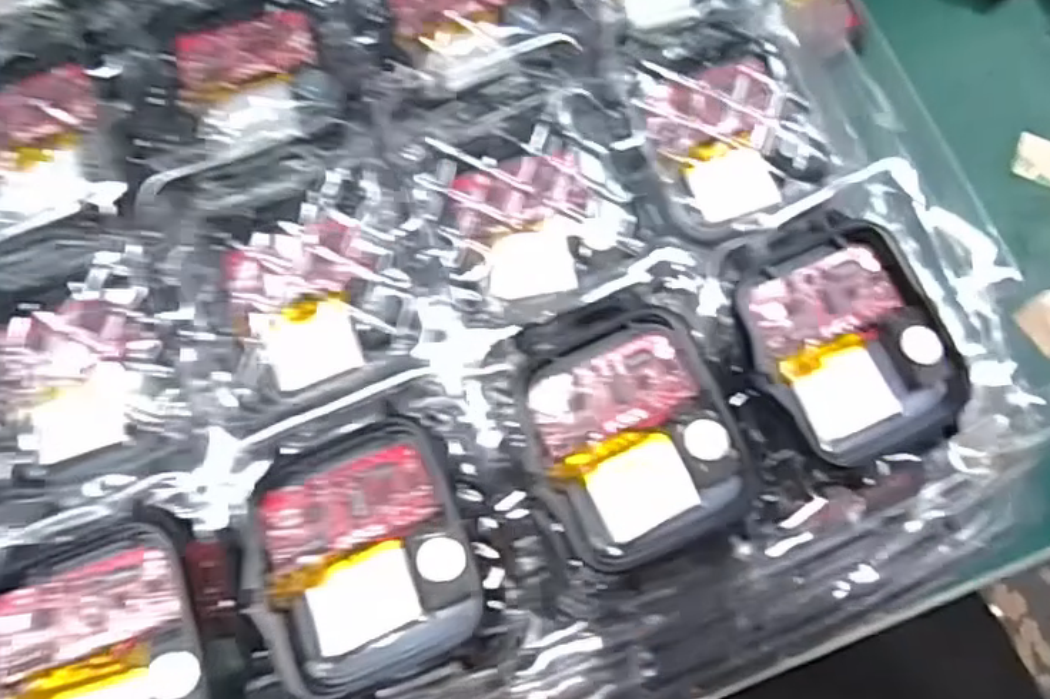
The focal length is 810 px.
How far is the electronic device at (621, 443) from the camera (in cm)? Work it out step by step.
Edges: (590, 329), (689, 543)
Physical size ≈ 4.4 cm
Size in pixels = √((689 - 590)² + (543 - 329)²) = 236 px
Distance from the camera = focal length · physical size / size in pixels = 810 · 4.4 / 236 = 15.1 cm
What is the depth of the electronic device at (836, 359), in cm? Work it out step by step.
Edges: (784, 233), (905, 453)
Physical size ≈ 4.9 cm
Size in pixels = √((905 - 784)² + (453 - 233)²) = 251 px
Distance from the camera = focal length · physical size / size in pixels = 810 · 4.9 / 251 = 15.8 cm
